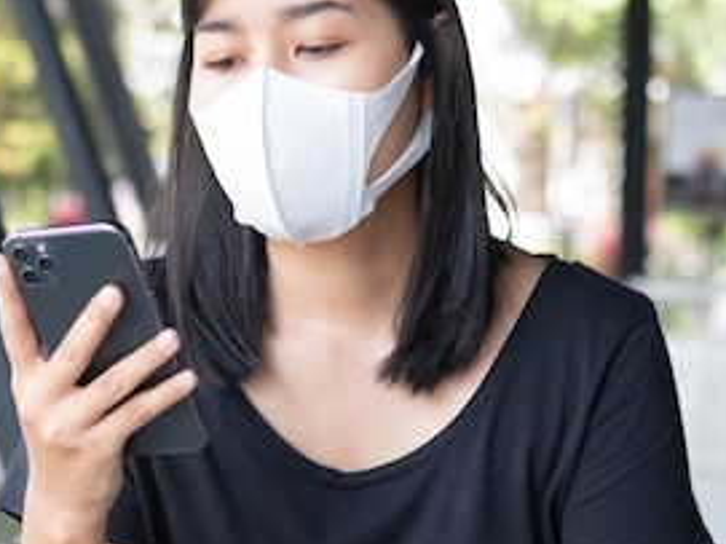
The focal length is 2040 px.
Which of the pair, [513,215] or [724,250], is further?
[724,250]

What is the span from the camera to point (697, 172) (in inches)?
324

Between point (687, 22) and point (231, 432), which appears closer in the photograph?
point (231, 432)

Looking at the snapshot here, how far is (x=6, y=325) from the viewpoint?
118 centimetres

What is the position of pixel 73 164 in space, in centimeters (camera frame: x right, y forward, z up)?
(-65, 465, 24)

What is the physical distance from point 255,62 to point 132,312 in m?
0.27

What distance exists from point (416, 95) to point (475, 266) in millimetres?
128

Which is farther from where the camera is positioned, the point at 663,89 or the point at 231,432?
the point at 663,89

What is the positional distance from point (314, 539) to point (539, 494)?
16cm

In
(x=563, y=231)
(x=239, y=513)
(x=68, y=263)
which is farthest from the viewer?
(x=563, y=231)

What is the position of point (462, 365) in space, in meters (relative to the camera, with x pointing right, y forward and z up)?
(0.07, 1.42, -0.07)

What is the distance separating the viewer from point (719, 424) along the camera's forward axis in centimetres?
792

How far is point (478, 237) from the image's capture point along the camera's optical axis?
4.80ft

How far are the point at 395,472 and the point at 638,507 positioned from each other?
0.17m

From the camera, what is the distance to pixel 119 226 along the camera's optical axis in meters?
1.17

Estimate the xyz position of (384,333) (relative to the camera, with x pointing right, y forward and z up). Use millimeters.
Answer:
(15, 1442, -44)

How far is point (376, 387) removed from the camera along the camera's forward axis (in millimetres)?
1413

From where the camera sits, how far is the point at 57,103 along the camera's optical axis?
184 inches

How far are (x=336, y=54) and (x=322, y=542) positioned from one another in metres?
0.33

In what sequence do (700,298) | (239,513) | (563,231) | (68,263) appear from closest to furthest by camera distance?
(68,263), (239,513), (700,298), (563,231)

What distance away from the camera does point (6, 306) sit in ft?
3.87

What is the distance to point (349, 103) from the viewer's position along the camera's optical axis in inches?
54.3

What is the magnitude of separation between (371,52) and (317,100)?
0.19ft
